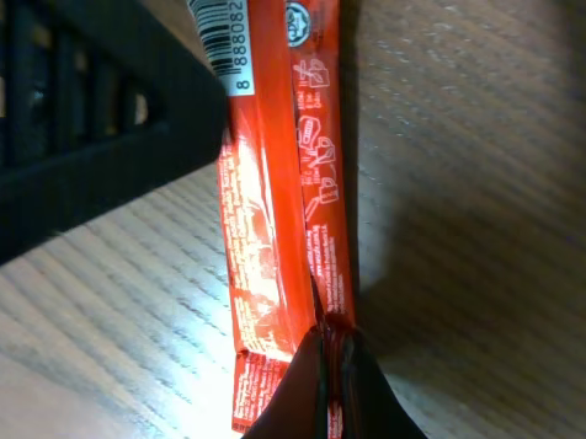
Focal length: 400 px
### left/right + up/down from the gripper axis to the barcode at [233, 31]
Go 1.8 centimetres left and 7.2 centimetres up.

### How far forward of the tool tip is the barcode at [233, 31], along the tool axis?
1.5 centimetres in the pointing direction.

